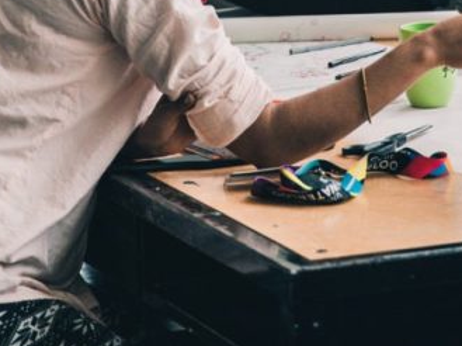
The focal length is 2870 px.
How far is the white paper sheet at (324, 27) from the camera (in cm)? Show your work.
Edge pixels: (220, 20), (457, 14)
Real span parallel to the image plane ≈ 35.1 cm
Apparent span = sqrt((457 - 220)^2 + (20 - 14)^2) = 237 px
Depth = focal length * real span / apparent span = 2870 * 35.1 / 237 = 425.1 cm
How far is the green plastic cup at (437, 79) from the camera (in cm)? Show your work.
Edge pixels: (424, 22), (434, 109)
Real span parallel to the image plane ≈ 11.5 cm
Apparent span = sqrt((434 - 424)^2 + (109 - 22)^2) = 88 px
Depth = focal length * real span / apparent span = 2870 * 11.5 / 88 = 375.1 cm
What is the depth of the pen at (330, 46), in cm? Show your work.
Edge pixels: (288, 52), (372, 38)
Real span parallel to the image plane ≈ 12.4 cm
Apparent span = sqrt((372 - 288)^2 + (52 - 38)^2) = 85 px
Depth = focal length * real span / apparent span = 2870 * 12.4 / 85 = 418.7 cm
